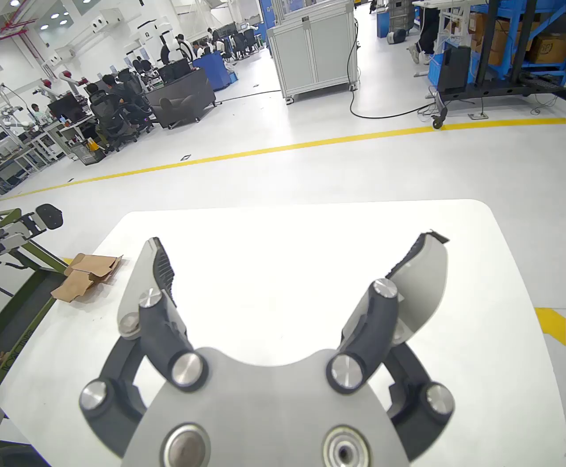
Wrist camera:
Euclidean the spot at column 170, row 343–the spot at column 465, row 349 (cm):
36.0
Euclidean the spot at column 491, row 195–the spot at column 96, row 35 (cm):
810.8
Euclidean the spot at column 341, row 21–the spot at column 281, row 264 (cm):
270.5
closer: the spot at column 96, row 35 or the spot at column 341, row 21:
spot at column 341, row 21
more remote of the spot at column 281, row 264 and the spot at column 170, row 343:
spot at column 281, row 264
the spot at column 491, row 195 depth (from camera) (cm):
105.5
